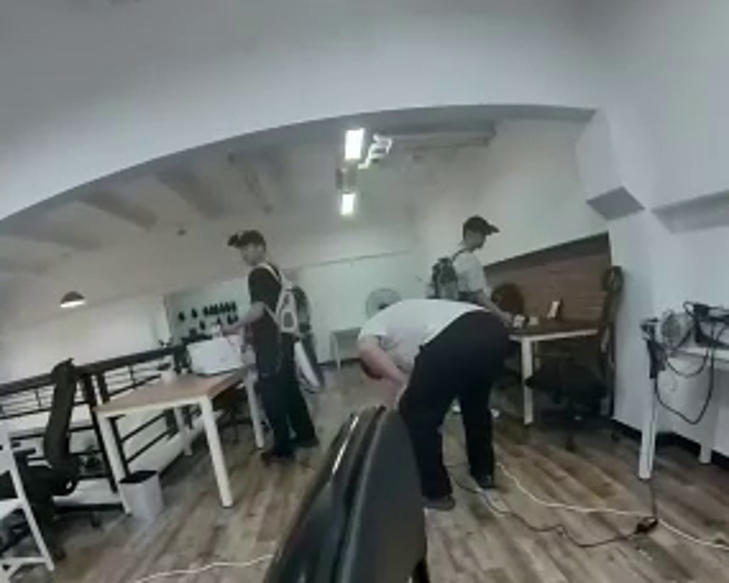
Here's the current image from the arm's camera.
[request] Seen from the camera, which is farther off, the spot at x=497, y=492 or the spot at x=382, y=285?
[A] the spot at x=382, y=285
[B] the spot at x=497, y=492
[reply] [A]
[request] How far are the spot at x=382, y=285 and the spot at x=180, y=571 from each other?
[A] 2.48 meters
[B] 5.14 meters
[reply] [B]
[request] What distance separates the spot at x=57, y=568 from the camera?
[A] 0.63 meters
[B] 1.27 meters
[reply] [B]
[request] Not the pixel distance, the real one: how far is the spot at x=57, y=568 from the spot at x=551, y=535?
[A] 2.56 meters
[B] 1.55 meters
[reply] [A]
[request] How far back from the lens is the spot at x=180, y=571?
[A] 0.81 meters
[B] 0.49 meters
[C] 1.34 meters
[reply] [C]
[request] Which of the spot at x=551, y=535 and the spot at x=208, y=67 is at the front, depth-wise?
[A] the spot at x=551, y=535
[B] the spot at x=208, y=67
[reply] [A]
